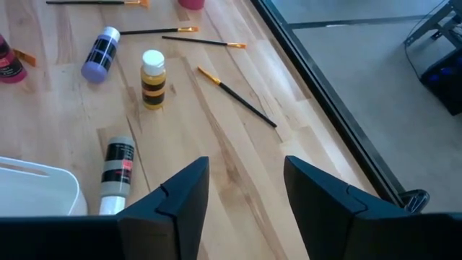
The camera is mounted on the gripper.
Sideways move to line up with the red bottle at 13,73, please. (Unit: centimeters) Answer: Maybe 31.0 cm to the left.
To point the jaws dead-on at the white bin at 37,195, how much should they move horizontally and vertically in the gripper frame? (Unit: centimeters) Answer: In gripper coordinates, pointing the fingers straight at the white bin at 37,195 calls for a shift of 23.3 cm to the left and 11.2 cm down.
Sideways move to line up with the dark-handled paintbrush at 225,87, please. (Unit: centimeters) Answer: Maybe 1.9 cm to the left.
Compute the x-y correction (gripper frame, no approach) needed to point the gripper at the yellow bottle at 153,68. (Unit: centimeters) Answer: The gripper should go 10.9 cm to the left and 2.1 cm up.
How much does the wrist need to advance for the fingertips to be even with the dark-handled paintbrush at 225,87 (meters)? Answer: Still 0.332 m.
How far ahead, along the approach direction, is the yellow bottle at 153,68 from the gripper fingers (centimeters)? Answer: Roughly 21.1 cm ahead of the tips.
